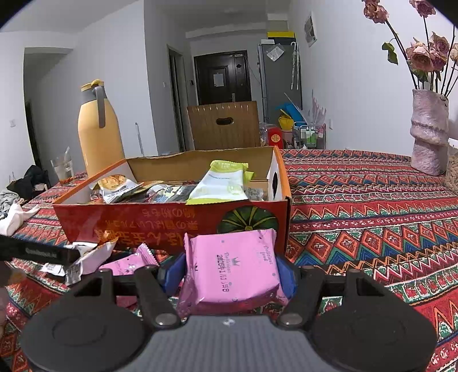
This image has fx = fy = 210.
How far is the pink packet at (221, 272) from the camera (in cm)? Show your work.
Real size ≈ 5.2 cm
Opposite edges: (184, 275), (277, 269)
Size in the image = √((277 - 184)² + (275 - 269)²) = 93 px
Distance from the camera = focal length · real size / size in the image = 210 · 5.2 / 93 = 11.7 cm
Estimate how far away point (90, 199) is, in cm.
31.6
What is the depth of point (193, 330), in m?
0.051
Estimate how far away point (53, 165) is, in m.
0.545
